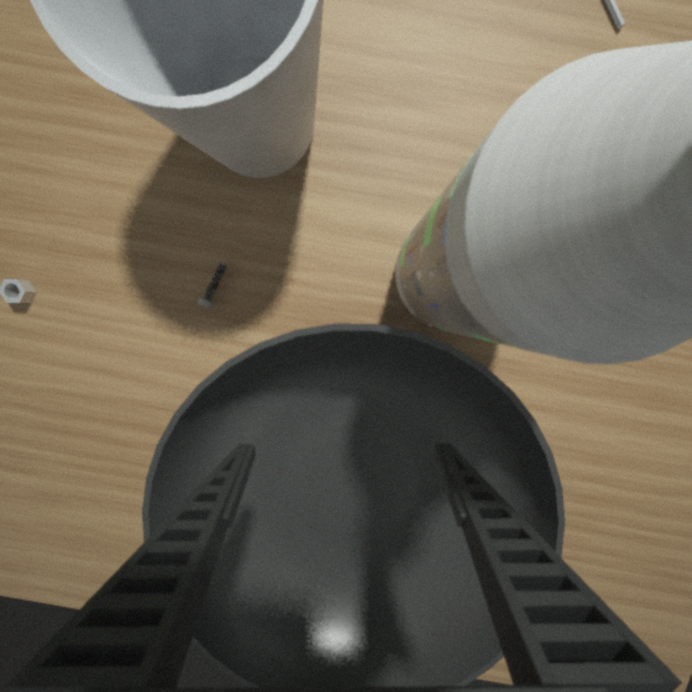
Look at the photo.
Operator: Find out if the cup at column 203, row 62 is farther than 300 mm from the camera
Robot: No
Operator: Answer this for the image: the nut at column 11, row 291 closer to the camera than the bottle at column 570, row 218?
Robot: No
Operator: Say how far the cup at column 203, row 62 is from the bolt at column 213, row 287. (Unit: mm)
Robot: 108 mm
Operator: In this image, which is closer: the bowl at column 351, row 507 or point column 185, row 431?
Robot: Point column 185, row 431
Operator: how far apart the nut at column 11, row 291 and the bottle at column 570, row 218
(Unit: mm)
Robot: 261 mm
